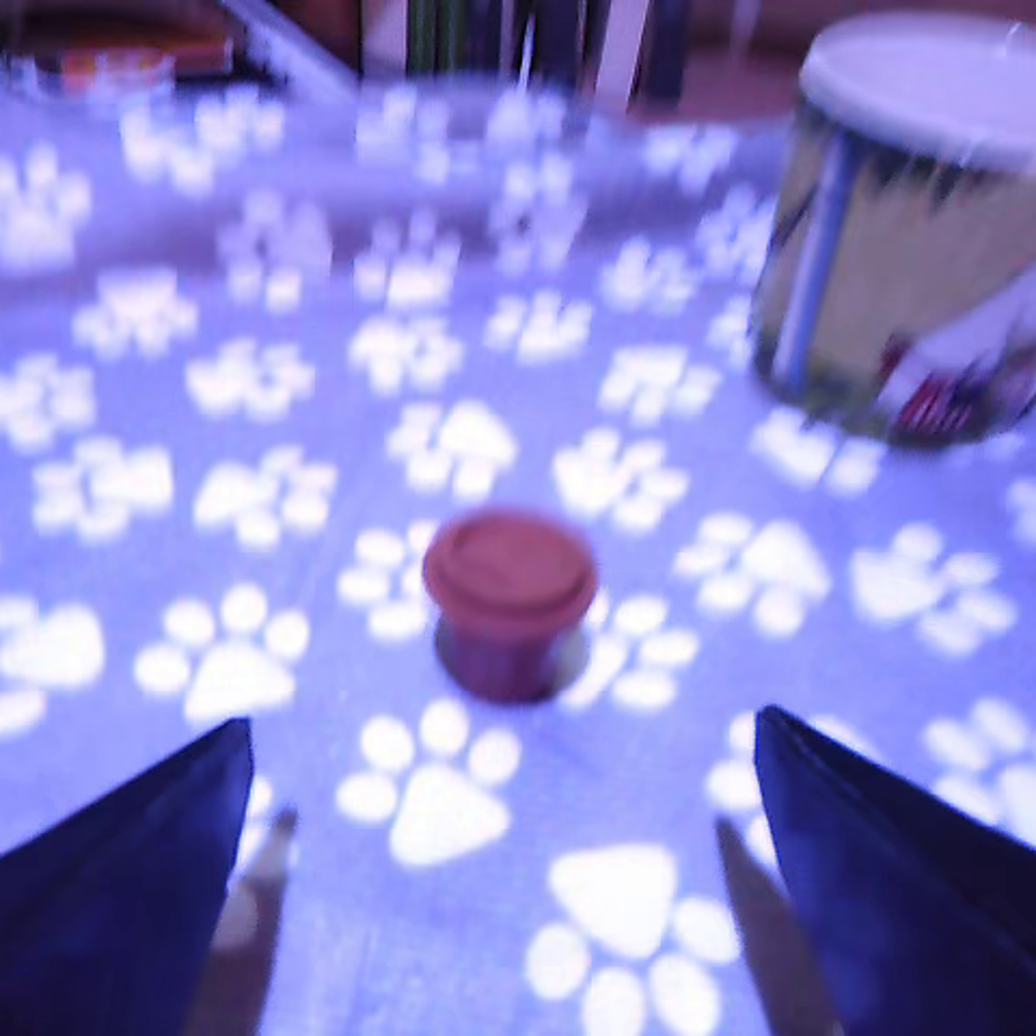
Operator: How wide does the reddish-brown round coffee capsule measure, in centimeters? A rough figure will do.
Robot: That'd be about 3 cm.
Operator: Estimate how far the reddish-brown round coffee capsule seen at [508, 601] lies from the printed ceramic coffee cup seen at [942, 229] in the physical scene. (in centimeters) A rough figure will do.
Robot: About 13 cm, straight-line.
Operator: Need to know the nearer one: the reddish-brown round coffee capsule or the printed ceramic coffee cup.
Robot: The reddish-brown round coffee capsule is closer to the camera.
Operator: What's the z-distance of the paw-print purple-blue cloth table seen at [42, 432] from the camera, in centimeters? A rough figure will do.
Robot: About 24 cm.
